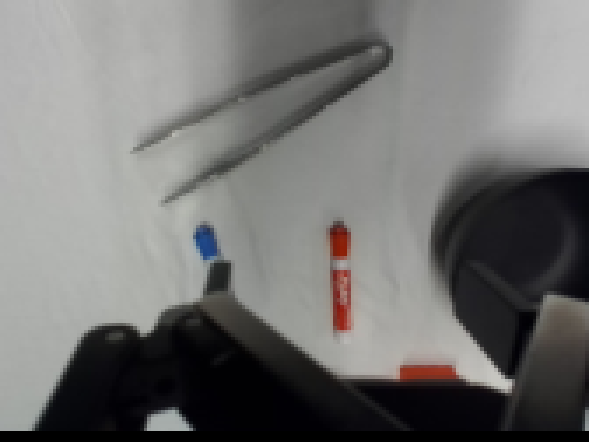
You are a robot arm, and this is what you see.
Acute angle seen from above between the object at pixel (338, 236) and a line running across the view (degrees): 86
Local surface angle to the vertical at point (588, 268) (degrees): 47
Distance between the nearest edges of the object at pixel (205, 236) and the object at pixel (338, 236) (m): 0.109
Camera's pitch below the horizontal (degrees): 71
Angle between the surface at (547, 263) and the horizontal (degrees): 3
